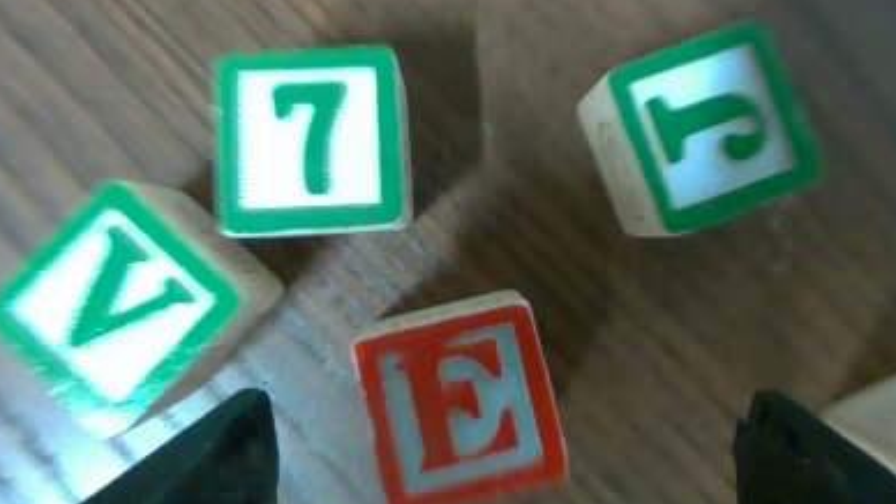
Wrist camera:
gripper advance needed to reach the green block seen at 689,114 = 4.8 centimeters.
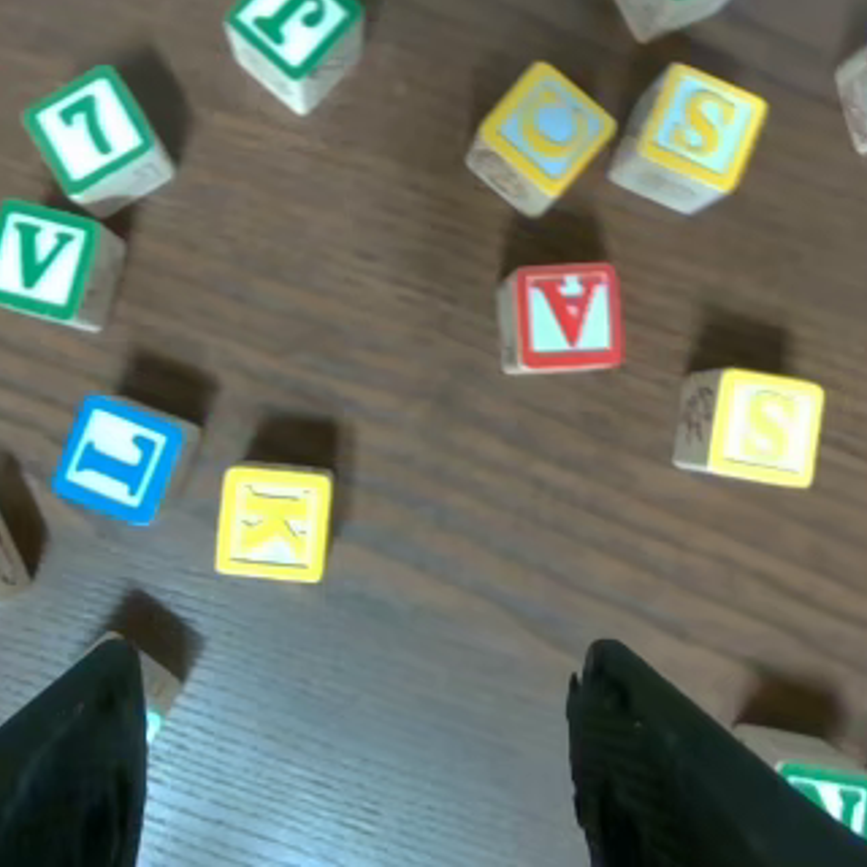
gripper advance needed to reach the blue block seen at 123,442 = 14.5 centimeters.
